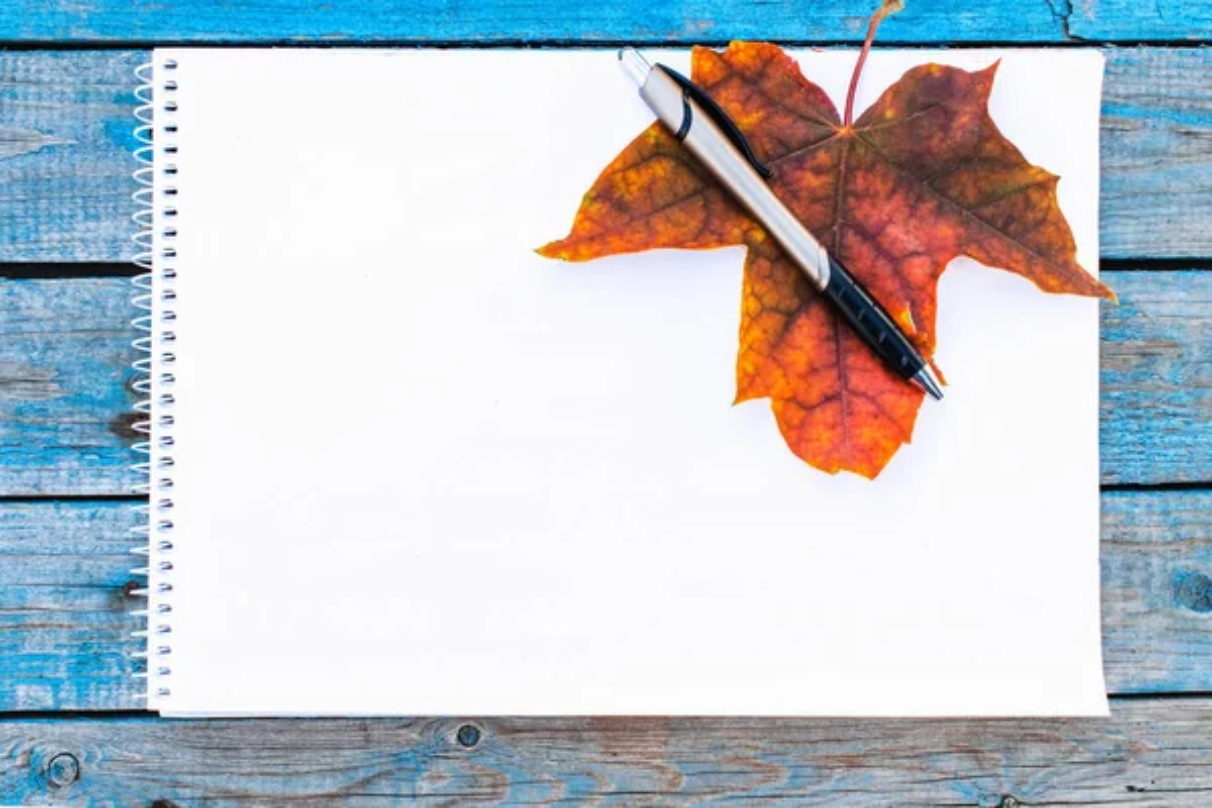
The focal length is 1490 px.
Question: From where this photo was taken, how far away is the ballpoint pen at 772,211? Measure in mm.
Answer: 452 millimetres

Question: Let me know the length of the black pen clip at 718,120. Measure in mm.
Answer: 47 millimetres

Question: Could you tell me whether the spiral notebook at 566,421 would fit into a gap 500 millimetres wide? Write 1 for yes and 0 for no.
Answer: 1

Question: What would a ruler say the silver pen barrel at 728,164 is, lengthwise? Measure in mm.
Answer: 94 millimetres

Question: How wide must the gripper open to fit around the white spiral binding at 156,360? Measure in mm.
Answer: 12 millimetres

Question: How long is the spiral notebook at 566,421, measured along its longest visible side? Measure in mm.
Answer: 312 millimetres

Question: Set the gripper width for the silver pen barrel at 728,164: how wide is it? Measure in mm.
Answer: 10 millimetres

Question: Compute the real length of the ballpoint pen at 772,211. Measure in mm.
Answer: 142 millimetres

